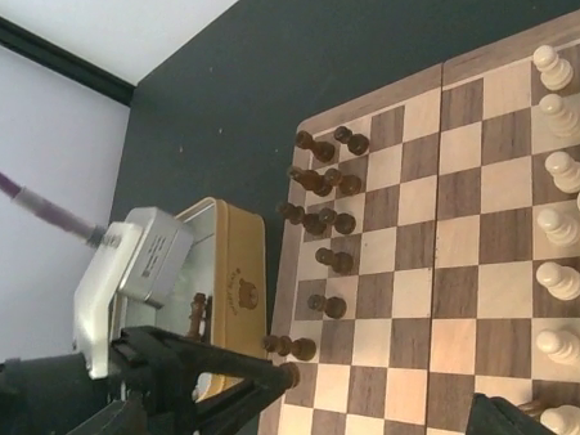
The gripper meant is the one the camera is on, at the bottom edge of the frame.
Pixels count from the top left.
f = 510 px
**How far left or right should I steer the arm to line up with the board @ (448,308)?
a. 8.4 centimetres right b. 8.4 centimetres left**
a

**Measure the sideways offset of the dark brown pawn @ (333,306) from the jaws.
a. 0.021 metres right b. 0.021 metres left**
a

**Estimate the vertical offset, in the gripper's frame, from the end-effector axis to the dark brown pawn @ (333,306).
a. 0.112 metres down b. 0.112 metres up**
a

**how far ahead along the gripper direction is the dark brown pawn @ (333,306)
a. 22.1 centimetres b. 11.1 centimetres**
a

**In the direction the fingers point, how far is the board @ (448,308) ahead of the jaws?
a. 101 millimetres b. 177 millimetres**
b

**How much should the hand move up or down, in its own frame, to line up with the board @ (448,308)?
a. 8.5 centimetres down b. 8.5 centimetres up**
a

